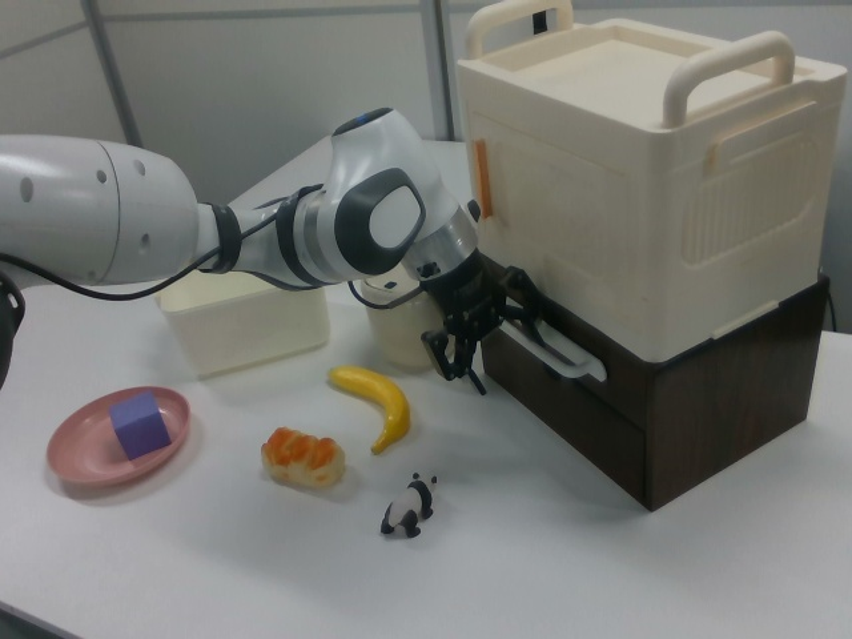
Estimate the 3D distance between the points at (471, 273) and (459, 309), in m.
0.043
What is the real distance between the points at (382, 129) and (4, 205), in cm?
36.4
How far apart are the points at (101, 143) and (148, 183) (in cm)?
4.7
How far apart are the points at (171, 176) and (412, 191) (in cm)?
25.0
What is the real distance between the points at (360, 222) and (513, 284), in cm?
25.3
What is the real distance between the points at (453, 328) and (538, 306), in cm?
11.1
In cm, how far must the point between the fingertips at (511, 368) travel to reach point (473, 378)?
5.8
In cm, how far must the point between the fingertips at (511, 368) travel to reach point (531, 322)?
6.1
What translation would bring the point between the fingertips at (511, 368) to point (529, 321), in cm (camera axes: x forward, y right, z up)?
-2.1, 1.8, 5.6
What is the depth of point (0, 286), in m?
0.519
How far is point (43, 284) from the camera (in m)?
0.579
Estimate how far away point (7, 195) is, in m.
0.528
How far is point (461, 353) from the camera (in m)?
0.929
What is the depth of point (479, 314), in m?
0.915
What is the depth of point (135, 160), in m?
0.594
